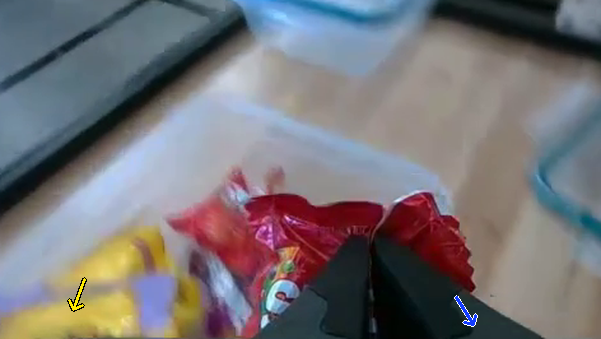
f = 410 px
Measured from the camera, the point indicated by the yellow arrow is 19.9 centimeters away.
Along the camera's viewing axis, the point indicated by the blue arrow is 5.9 centimeters out.
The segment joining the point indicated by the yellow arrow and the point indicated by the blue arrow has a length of 19.7 centimeters.
